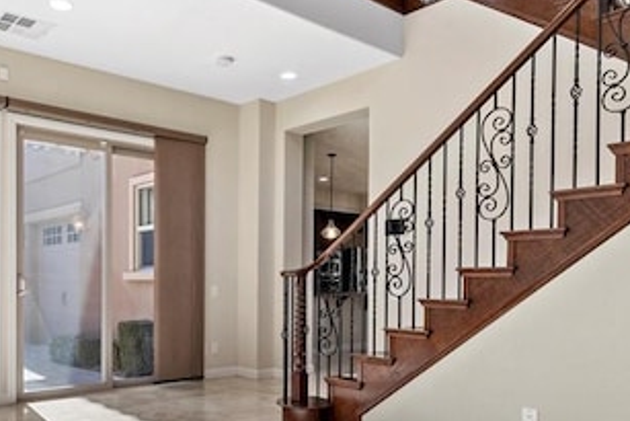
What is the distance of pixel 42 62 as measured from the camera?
5.31 metres

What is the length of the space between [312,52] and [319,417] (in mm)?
3062

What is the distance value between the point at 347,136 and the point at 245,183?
197 cm

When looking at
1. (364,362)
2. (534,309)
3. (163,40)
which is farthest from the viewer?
(163,40)

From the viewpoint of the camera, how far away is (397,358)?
12.9 ft

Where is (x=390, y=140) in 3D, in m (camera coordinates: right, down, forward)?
(0.65, -0.60, 5.78)

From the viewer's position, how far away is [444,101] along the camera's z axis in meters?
5.46

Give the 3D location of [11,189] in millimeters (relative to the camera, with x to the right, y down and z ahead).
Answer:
(-2593, -179, 4979)

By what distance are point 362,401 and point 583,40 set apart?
2.93 meters

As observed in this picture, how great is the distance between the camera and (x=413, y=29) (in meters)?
5.73

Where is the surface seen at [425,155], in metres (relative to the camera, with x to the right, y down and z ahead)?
(0.66, -0.33, 3.99)

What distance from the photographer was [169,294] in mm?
6003

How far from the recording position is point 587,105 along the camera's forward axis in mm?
4578

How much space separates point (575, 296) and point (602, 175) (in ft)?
5.13

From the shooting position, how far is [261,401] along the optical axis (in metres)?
5.22

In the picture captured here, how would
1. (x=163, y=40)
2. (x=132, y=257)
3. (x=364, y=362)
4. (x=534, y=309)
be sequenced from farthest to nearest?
(x=132, y=257) → (x=163, y=40) → (x=364, y=362) → (x=534, y=309)

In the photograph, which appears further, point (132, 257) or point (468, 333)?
point (132, 257)

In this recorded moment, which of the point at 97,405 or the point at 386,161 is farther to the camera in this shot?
the point at 386,161

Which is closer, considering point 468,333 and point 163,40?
point 468,333

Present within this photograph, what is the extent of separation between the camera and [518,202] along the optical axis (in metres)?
4.93

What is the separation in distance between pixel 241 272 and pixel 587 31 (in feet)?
12.7

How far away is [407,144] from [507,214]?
1170 mm

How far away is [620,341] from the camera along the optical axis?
9.95 feet
